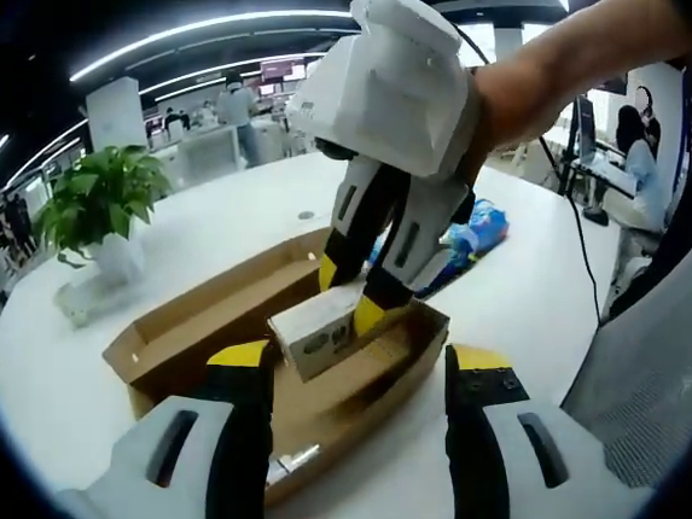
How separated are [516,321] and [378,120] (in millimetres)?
339

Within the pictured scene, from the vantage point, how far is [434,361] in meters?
0.249

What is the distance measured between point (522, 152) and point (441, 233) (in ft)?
8.608

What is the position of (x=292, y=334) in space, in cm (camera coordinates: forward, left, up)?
(15.8, 3.4, -4.9)

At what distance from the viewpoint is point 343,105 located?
0.257 ft

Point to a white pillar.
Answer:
[116,111]

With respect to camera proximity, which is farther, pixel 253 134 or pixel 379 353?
pixel 253 134

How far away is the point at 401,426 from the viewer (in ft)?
0.709

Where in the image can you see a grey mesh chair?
(651, 369)

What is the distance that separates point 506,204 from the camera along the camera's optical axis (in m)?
0.563

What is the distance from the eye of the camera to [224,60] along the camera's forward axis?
415.8cm

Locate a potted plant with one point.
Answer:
[98, 202]

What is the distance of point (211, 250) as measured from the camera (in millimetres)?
506

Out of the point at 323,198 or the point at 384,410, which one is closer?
the point at 384,410

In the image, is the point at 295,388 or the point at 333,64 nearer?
the point at 333,64

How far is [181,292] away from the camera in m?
0.403

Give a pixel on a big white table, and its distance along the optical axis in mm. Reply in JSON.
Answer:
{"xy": [173, 231], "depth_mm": 606}

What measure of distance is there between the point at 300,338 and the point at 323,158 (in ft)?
3.117

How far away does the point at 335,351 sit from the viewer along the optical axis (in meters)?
0.184

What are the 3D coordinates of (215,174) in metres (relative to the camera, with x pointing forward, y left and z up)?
(1.632, 0.962, 0.605)

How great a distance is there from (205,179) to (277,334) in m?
1.857
